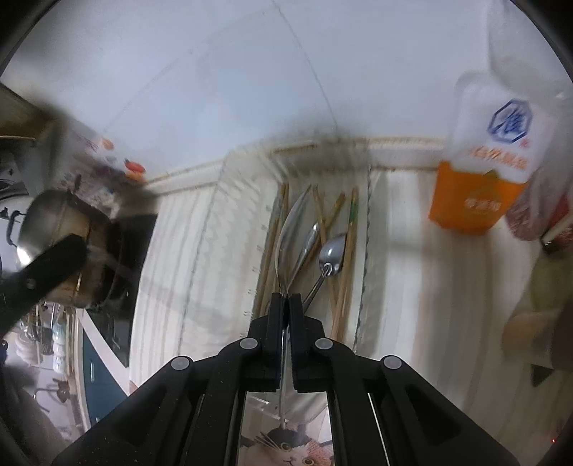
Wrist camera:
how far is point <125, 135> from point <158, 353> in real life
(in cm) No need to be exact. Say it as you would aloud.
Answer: Forty centimetres
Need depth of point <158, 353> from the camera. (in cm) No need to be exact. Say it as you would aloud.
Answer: Thirty-three centimetres
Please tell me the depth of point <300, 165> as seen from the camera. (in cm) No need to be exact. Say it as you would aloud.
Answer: Thirty centimetres
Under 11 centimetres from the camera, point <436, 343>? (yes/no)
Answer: No
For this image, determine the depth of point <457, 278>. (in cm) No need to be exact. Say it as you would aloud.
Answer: Nineteen centimetres
